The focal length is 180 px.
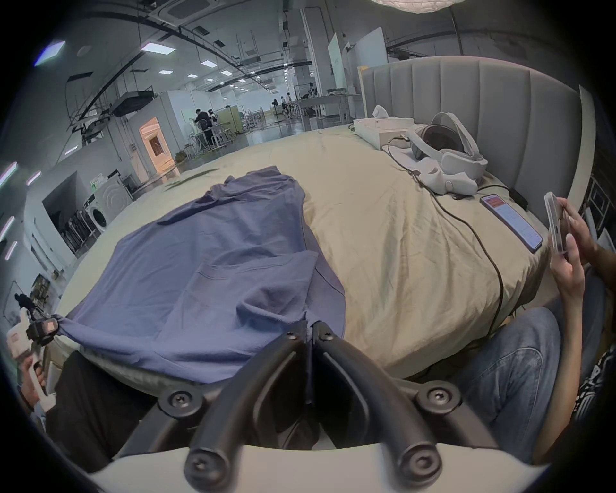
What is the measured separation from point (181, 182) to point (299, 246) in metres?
0.881

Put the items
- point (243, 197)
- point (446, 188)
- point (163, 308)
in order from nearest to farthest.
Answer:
point (163, 308), point (446, 188), point (243, 197)

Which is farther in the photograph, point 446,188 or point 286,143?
point 286,143

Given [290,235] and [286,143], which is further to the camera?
[286,143]

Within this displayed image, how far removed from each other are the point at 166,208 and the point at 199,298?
528mm

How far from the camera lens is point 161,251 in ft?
1.037

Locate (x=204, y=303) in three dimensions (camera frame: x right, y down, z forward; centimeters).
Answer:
(-12.8, 7.0, 19.6)

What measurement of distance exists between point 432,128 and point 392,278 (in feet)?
1.562

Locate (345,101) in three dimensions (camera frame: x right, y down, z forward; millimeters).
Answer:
(742, -2861, 2801)

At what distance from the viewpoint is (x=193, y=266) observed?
256 mm

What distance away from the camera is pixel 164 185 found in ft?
2.877

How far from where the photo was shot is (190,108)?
4327mm

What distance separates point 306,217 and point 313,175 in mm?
181

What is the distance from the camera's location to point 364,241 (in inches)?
9.57

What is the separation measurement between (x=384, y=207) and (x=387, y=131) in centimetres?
38.2

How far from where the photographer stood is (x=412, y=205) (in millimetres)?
280

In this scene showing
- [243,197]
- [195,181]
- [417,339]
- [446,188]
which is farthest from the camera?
[195,181]

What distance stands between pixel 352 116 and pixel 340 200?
4.559 m

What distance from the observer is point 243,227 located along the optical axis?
1.009 feet

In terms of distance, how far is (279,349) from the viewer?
74mm

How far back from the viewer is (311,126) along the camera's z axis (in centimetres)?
320.5

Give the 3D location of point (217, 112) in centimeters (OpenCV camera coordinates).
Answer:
(-317.0, -466.9, 472.5)

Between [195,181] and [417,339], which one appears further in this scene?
[195,181]
